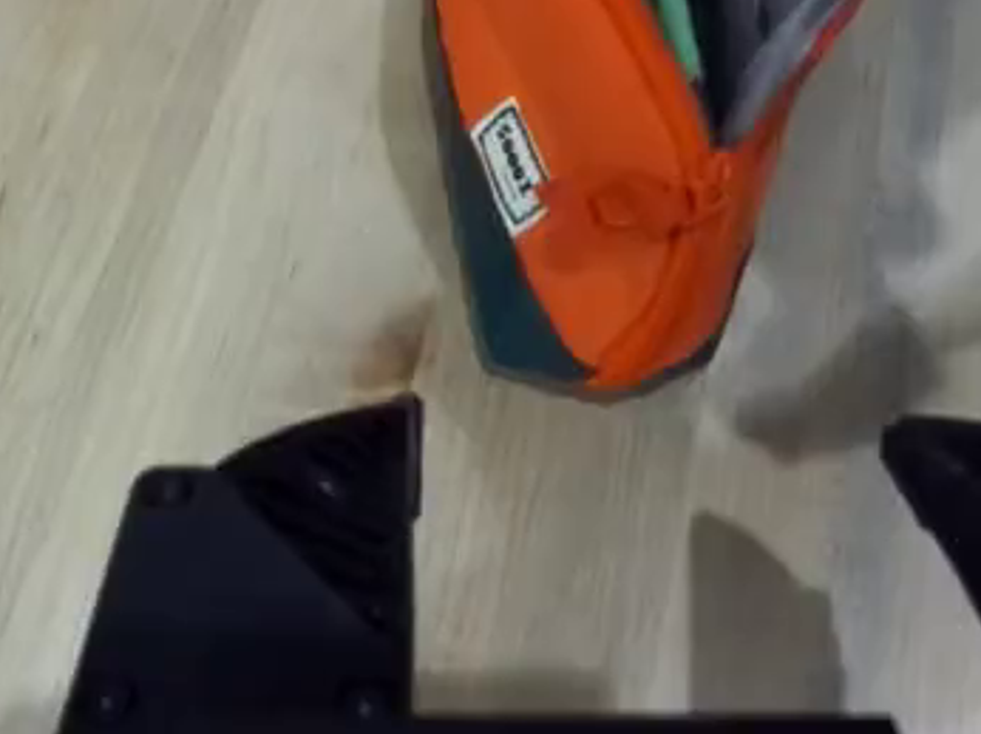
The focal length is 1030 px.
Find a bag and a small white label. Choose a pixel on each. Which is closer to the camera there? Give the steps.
Bag: at (610, 157), depth: about 27.2 cm
Small white label: at (503, 137), depth: about 30.7 cm
Comparison: 27.2 < 30.7
Closer to the camera: bag
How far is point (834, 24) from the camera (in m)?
0.280
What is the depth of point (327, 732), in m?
0.114
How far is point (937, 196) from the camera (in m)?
0.366
